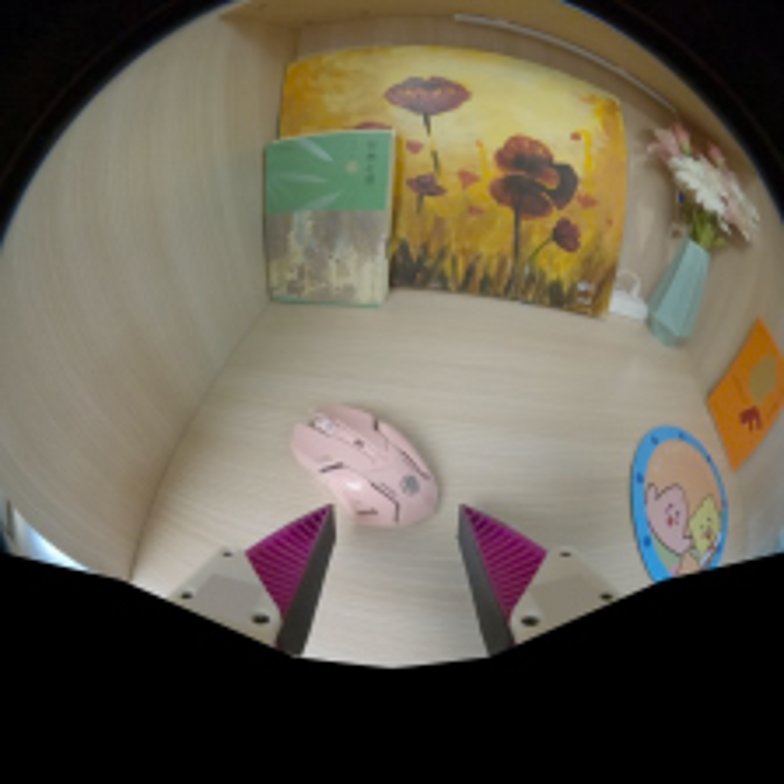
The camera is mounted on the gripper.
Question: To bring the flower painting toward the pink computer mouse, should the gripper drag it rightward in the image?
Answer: No.

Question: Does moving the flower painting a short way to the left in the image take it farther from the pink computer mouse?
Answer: No.

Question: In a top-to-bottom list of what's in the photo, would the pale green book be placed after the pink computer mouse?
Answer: No.

